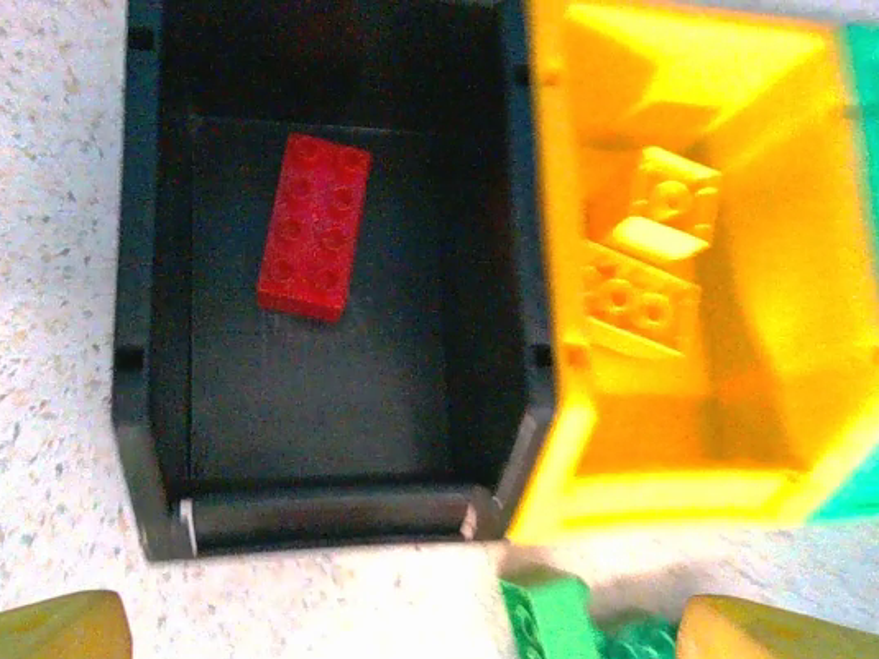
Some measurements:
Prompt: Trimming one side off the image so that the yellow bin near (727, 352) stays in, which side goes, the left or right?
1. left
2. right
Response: 1. left

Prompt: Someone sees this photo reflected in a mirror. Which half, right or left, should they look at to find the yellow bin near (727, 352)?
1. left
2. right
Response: 1. left

